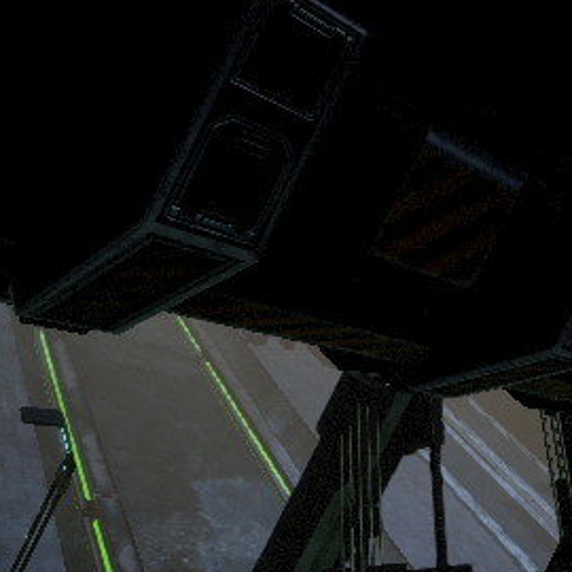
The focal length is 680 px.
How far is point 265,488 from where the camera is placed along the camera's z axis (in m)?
24.2

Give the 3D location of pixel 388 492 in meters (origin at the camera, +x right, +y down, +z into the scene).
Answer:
(3.89, 7.23, 24.83)

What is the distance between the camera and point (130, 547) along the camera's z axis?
1813 cm

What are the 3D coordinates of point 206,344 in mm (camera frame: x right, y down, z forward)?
(-3061, 2347, 31328)

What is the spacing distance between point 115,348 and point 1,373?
7228mm

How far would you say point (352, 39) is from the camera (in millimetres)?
1299

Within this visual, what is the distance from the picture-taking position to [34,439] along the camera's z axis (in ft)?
65.4

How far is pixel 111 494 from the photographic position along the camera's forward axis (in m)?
19.7

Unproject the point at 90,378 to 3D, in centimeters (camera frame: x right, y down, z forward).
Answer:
(-645, 303, 2631)

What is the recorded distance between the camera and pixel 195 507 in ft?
71.6

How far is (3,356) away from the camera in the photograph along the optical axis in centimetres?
2304

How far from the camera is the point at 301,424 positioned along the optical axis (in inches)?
1078

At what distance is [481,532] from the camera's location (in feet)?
81.5
